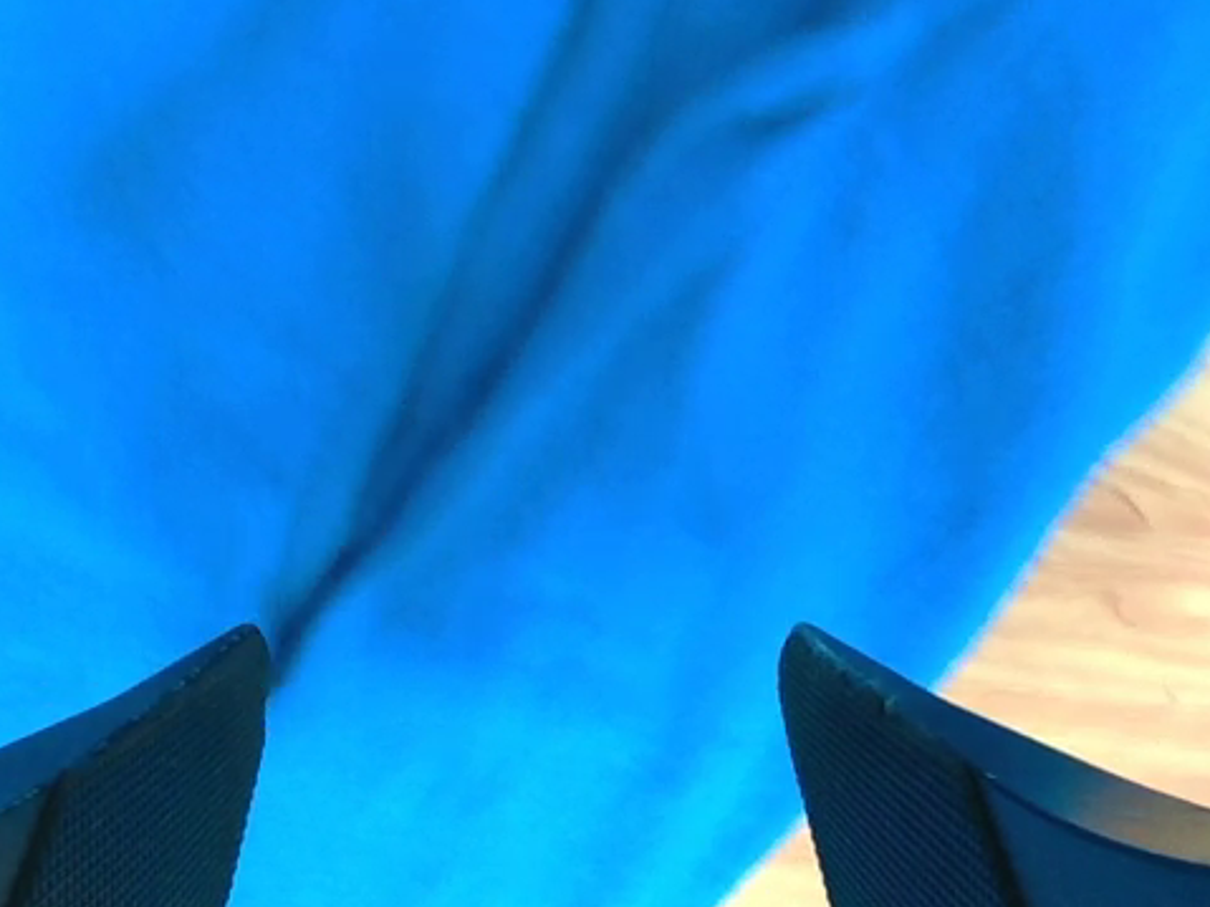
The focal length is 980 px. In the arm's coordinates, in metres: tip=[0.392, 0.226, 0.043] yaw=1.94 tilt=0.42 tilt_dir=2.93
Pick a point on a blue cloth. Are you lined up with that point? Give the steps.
Blue cloth: pixel (529, 312)
Going straight down, the gripper lands at: (499, 590)
Offset right in the image ≈ 0.004 m
Offset up in the image ≈ 0.048 m
Image right, in the arm's axes = (cos(yaw), sin(yaw)) = (cos(1.94), sin(1.94)) = (-0.361, 0.933)
Image up, in the arm's axes = (-sin(yaw), cos(yaw)) = (-0.933, -0.361)
Move = offset right · image right + offset up · image up = 0.004 · (-0.361, 0.933) + 0.048 · (-0.933, -0.361) = (-0.046, -0.014) m
New position = tip + move = (0.392, 0.226) + (-0.046, -0.014) = (0.346, 0.212) m
Distance to move = √((-0.046)² + (-0.014)²) = 0.048 m
Lined up (within 0.02 m)? 0.048 ≥ 0.02, so no
